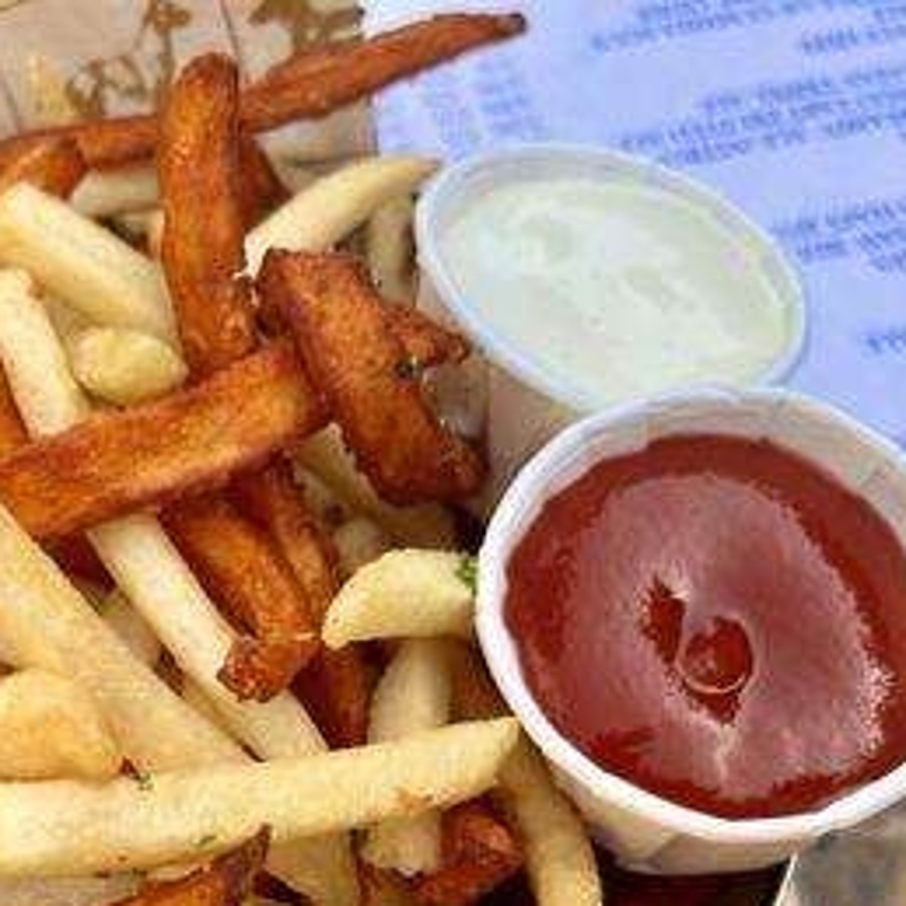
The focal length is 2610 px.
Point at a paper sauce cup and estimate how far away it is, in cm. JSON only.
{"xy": [858, 473], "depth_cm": 32.3}
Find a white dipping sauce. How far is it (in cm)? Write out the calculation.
Position in the image: (617, 288)
Edges: (442, 236), (785, 337)
Size in the image = sqrt((785 - 442)**2 + (337 - 236)**2) = 358 px
Physical size ~ 5.1 cm
Depth = focal length * physical size / size in the image = 2610 * 5.1 / 358 = 37.2 cm
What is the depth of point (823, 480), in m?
0.32
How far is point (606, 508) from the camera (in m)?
0.32
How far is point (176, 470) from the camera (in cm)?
30.4
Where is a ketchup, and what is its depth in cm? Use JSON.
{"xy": [722, 627], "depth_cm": 31.0}
